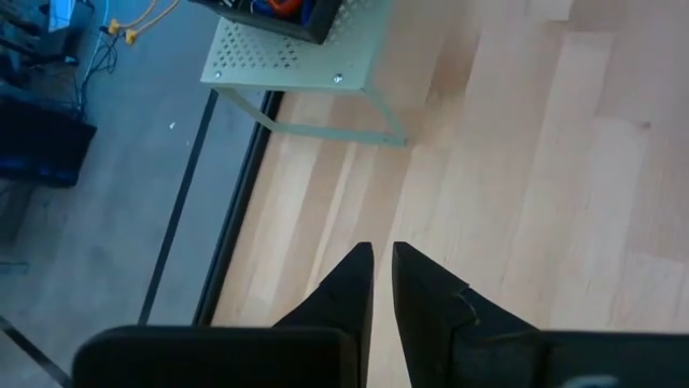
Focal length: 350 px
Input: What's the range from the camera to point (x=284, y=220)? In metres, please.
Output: 0.513 metres.
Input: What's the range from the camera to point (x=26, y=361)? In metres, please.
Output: 2.116 metres.
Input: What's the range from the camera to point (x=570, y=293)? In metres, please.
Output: 0.344 metres.
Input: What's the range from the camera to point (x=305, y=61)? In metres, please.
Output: 0.359 metres.
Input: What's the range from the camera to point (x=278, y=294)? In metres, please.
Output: 0.491 metres.
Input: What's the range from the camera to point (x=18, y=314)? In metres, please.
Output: 2.269 metres.
